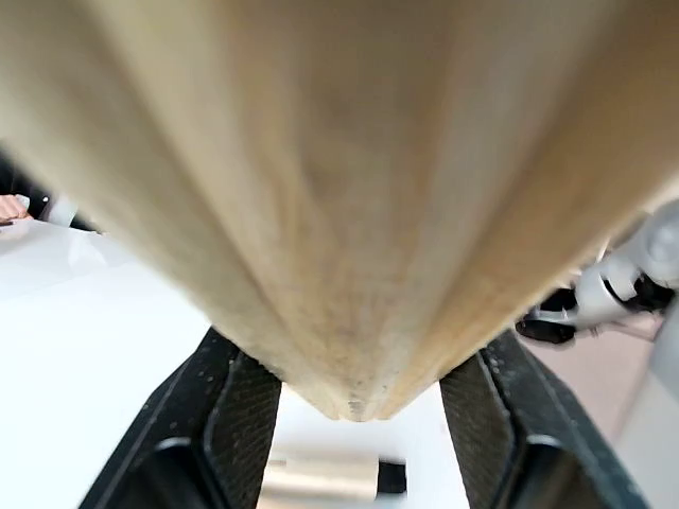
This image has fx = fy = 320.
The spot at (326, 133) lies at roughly 39 millimetres from the camera.
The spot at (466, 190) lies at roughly 42 millimetres from the camera.
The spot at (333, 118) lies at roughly 38 millimetres from the camera.
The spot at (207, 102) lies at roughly 39 millimetres from the camera.
